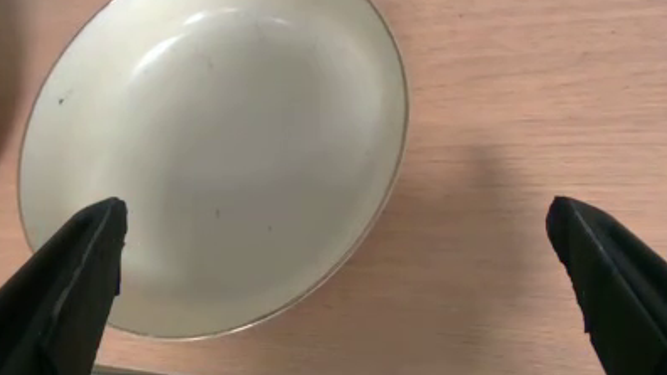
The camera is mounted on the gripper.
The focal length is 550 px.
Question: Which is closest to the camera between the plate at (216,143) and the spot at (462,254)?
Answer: the spot at (462,254)

